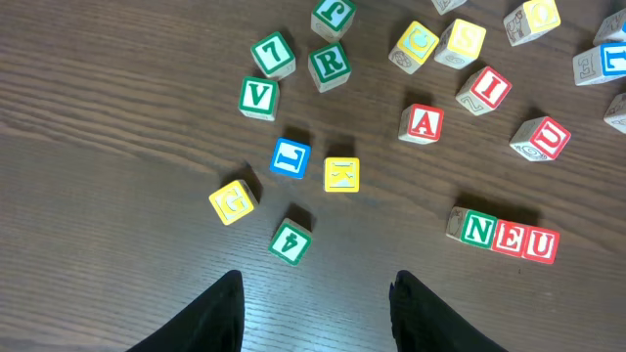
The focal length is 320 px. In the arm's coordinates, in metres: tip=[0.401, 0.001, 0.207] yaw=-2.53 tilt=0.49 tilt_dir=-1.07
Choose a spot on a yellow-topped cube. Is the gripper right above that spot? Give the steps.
Yellow-topped cube: at (416, 45)
Spot straight below the gripper: (301, 218)
Error right in the image ~ 0.101 m
Error up in the image ~ 0.158 m
Image right, in the arm's axes = (cos(yaw), sin(yaw)) = (cos(-2.53), sin(-2.53)) = (-0.819, -0.574)
Image up, in the arm's axes = (-sin(yaw), cos(yaw)) = (0.574, -0.819)
Move = error right * image right + error up * image up = 0.101 * (-0.819, -0.574) + 0.158 * (0.574, -0.819) = (0.008, -0.187) m
New position = tip + move = (0.401, 0.001) + (0.008, -0.187) = (0.409, -0.186) m
Length of the move = sqrt(0.008**2 + (-0.187)**2) = 0.187 m
Lined up (within 0.02 m)? 0.187 >= 0.02, so no
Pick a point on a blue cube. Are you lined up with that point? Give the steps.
Blue cube: at (291, 153)
Spot straight below the gripper: (301, 218)
Error right in the image ~ -0.009 m
Error up in the image ~ 0.060 m
Image right, in the arm's axes = (cos(yaw), sin(yaw)) = (cos(-2.53), sin(-2.53)) = (-0.819, -0.574)
Image up, in the arm's axes = (-sin(yaw), cos(yaw)) = (0.574, -0.819)
Move = error right * image right + error up * image up = -0.009 * (-0.819, -0.574) + 0.060 * (0.574, -0.819) = (0.042, -0.044) m
New position = tip + move = (0.401, 0.001) + (0.042, -0.044) = (0.443, -0.043) m
Length of the move = sqrt(0.042**2 + (-0.044)**2) = 0.061 m
Lined up (within 0.02 m)? 0.061 >= 0.02, so no
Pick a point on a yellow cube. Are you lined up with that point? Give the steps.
Yellow cube: at (342, 167)
Spot straight below the gripper: (301, 218)
Error right in the image ~ 0.036 m
Error up in the image ~ 0.047 m
Image right, in the arm's axes = (cos(yaw), sin(yaw)) = (cos(-2.53), sin(-2.53)) = (-0.819, -0.574)
Image up, in the arm's axes = (-sin(yaw), cos(yaw)) = (0.574, -0.819)
Move = error right * image right + error up * image up = 0.036 * (-0.819, -0.574) + 0.047 * (0.574, -0.819) = (-0.003, -0.059) m
New position = tip + move = (0.401, 0.001) + (-0.003, -0.059) = (0.398, -0.058) m
Length of the move = sqrt((-0.003)**2 + (-0.059)**2) = 0.059 m
Lined up (within 0.02 m)? 0.059 >= 0.02, so no
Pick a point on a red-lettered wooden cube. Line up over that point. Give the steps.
Red-lettered wooden cube: at (542, 137)
Spot straight below the gripper: (301, 218)
Error right in the image ~ 0.219 m
Error up in the image ~ 0.077 m
Image right, in the arm's axes = (cos(yaw), sin(yaw)) = (cos(-2.53), sin(-2.53)) = (-0.819, -0.574)
Image up, in the arm's axes = (-sin(yaw), cos(yaw)) = (0.574, -0.819)
Move = error right * image right + error up * image up = 0.219 * (-0.819, -0.574) + 0.077 * (0.574, -0.819) = (-0.135, -0.189) m
New position = tip + move = (0.401, 0.001) + (-0.135, -0.189) = (0.266, -0.188) m
Length of the move = sqrt((-0.135)**2 + (-0.189)**2) = 0.232 m
Lined up before moving (within 0.02 m)? 0.232 >= 0.02, so no
